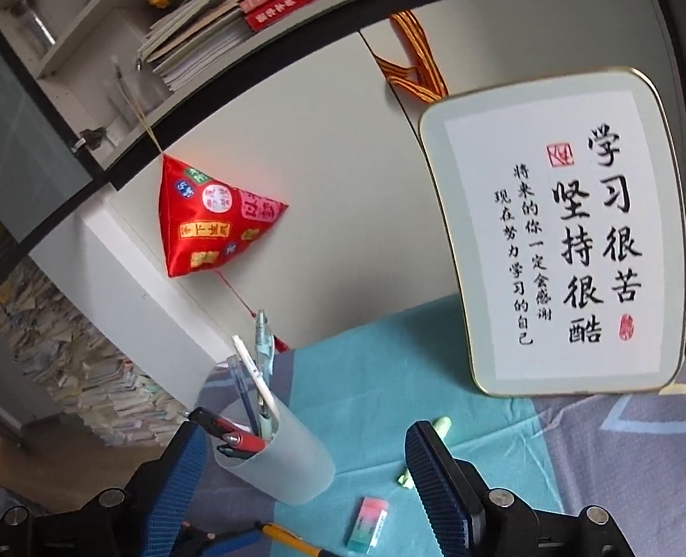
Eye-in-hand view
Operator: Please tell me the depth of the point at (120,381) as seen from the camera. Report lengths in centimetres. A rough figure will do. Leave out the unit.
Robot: 99
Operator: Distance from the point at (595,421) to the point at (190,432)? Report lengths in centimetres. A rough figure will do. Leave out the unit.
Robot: 28
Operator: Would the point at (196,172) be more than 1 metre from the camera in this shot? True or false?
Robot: False
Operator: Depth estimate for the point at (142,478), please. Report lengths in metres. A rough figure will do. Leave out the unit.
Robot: 0.07
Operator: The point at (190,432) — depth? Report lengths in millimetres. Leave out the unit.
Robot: 93
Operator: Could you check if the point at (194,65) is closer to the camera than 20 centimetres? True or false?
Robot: False
